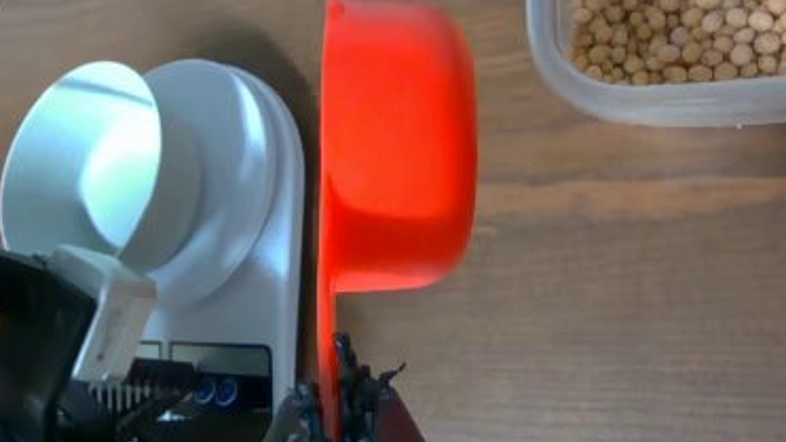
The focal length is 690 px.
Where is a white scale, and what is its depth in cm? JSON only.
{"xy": [212, 216], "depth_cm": 34.7}
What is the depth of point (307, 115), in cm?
38.3
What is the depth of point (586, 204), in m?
0.294
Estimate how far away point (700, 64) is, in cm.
23.4
